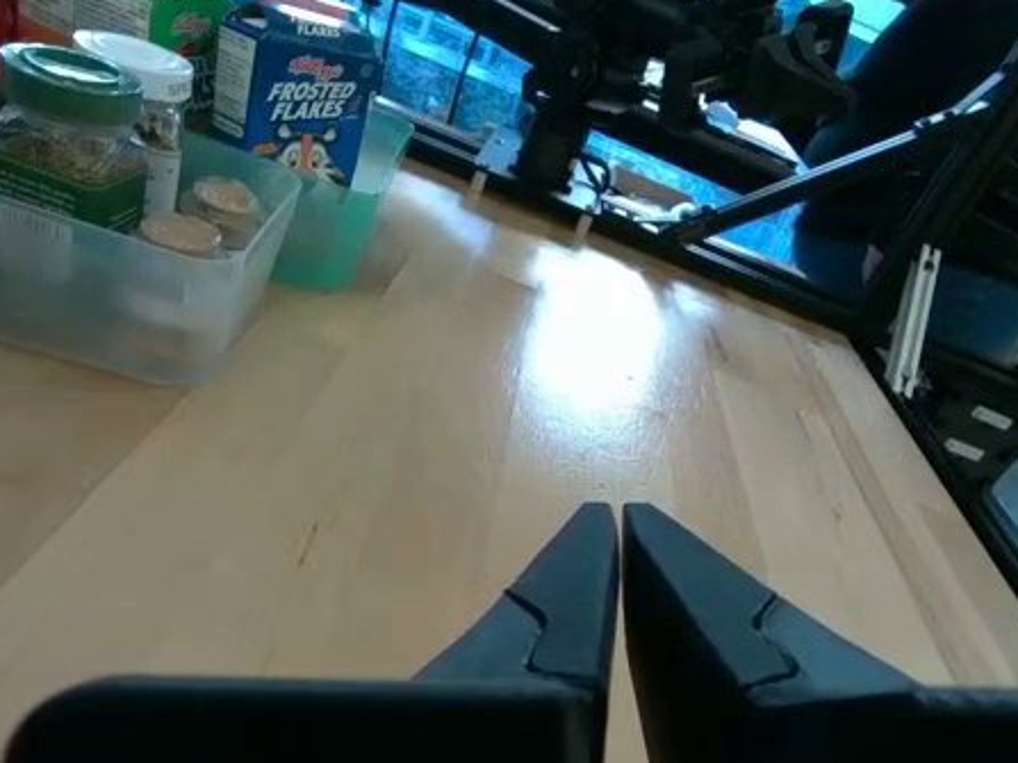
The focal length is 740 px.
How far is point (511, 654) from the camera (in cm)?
6.2
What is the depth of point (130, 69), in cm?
28.9
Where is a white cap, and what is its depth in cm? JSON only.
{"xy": [165, 71], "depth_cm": 29.8}
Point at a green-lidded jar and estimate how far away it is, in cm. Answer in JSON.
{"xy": [64, 146], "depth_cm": 26.1}
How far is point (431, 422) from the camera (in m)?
0.36
